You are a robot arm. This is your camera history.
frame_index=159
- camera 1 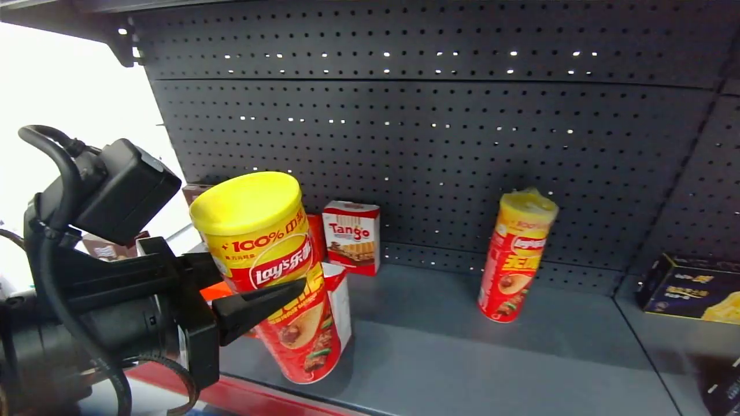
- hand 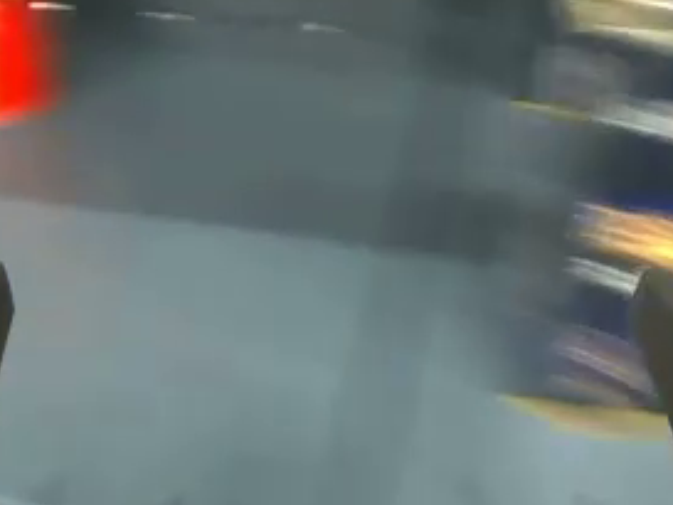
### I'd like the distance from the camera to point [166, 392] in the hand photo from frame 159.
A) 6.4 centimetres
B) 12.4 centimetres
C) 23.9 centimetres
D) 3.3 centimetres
C) 23.9 centimetres

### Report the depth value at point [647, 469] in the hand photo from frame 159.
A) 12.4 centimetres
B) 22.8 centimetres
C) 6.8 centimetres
B) 22.8 centimetres

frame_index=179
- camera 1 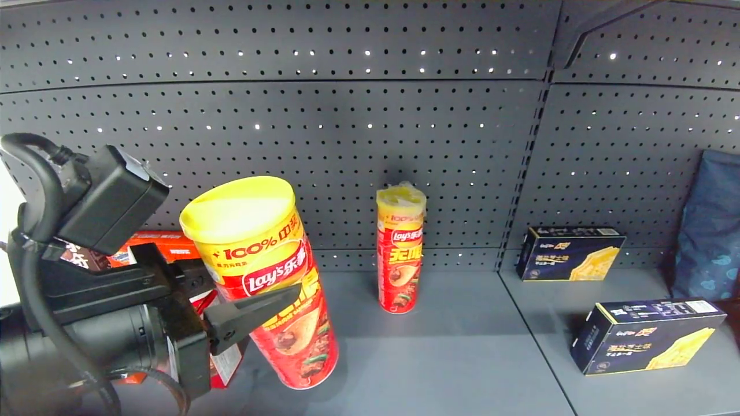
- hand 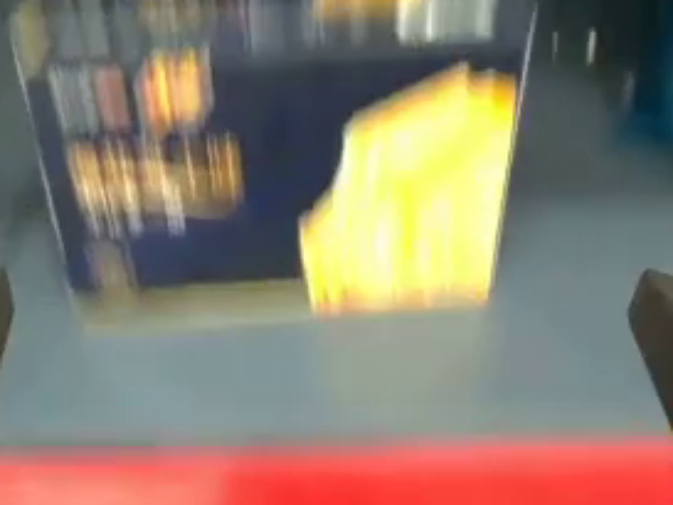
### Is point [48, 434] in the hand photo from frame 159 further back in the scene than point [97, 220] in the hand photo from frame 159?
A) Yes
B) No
B) No

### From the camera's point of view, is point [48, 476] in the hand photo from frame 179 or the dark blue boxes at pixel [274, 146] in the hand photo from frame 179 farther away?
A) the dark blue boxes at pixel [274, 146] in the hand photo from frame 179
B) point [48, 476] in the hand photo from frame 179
A) the dark blue boxes at pixel [274, 146] in the hand photo from frame 179

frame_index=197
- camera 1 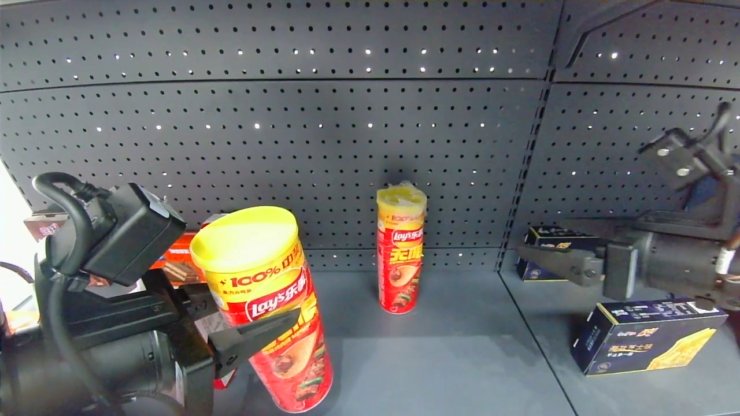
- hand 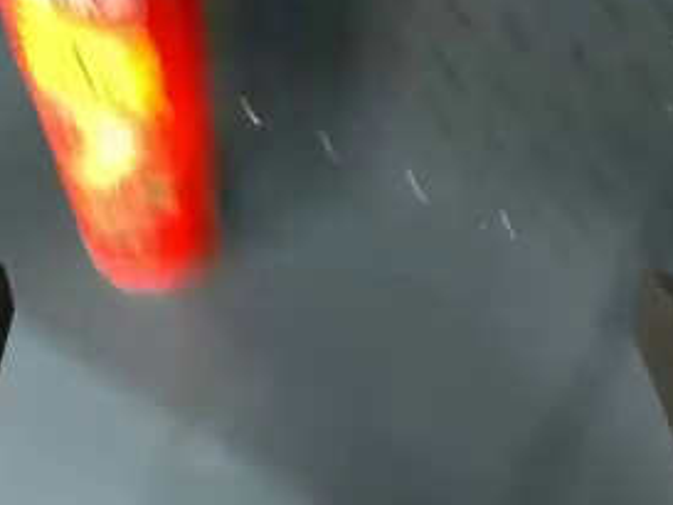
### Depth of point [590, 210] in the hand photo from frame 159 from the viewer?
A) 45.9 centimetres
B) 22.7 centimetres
B) 22.7 centimetres

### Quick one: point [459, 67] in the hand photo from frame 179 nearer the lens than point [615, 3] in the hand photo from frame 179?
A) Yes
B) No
A) Yes

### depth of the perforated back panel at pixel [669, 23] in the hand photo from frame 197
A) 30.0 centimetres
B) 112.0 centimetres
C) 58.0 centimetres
A) 30.0 centimetres

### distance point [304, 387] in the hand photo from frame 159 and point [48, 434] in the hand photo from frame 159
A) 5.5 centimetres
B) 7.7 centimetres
B) 7.7 centimetres

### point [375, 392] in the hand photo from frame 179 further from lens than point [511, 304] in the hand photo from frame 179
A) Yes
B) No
B) No

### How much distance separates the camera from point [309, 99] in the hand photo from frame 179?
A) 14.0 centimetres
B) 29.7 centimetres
B) 29.7 centimetres

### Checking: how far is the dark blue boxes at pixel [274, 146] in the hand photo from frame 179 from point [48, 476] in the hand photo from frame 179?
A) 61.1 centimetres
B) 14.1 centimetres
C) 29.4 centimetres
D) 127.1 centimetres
B) 14.1 centimetres

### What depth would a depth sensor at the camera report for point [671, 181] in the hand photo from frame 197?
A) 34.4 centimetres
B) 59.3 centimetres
A) 34.4 centimetres

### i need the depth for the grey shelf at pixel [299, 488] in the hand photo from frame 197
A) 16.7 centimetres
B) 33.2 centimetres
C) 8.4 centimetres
B) 33.2 centimetres

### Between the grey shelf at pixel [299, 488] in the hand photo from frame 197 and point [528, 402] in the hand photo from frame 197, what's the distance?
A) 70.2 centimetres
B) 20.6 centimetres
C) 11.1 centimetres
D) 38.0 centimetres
C) 11.1 centimetres

